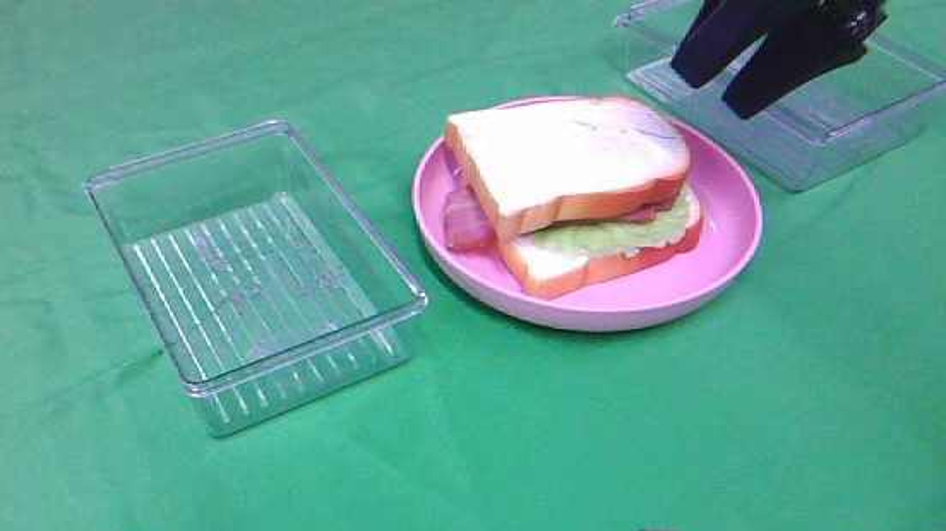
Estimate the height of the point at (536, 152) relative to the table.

approx. 2.3 inches

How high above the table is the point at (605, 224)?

approx. 1.1 inches

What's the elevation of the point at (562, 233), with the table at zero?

approx. 1.1 inches

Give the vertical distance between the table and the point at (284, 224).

approx. 0.0 inches

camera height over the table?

approx. 14.1 inches

